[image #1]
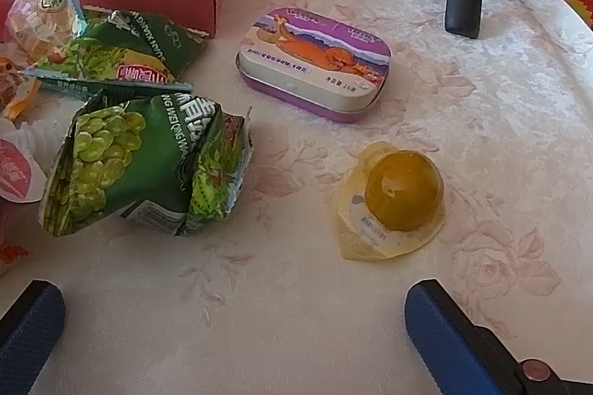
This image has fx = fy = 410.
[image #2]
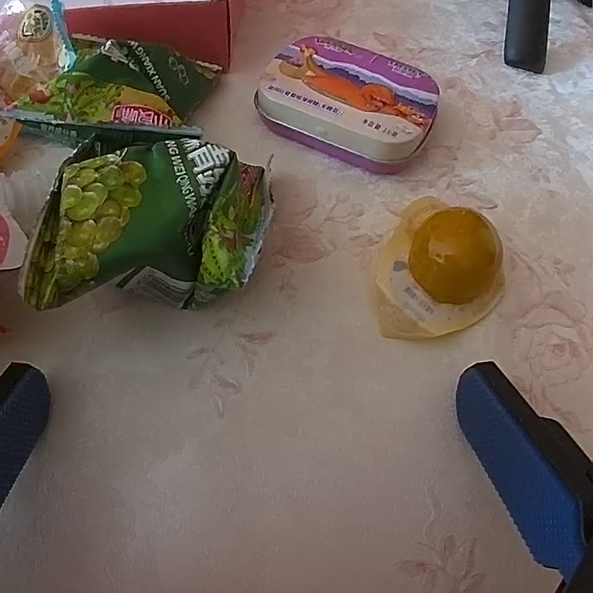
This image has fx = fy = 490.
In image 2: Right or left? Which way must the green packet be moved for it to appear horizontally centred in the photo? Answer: Right.
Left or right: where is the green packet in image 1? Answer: Left.
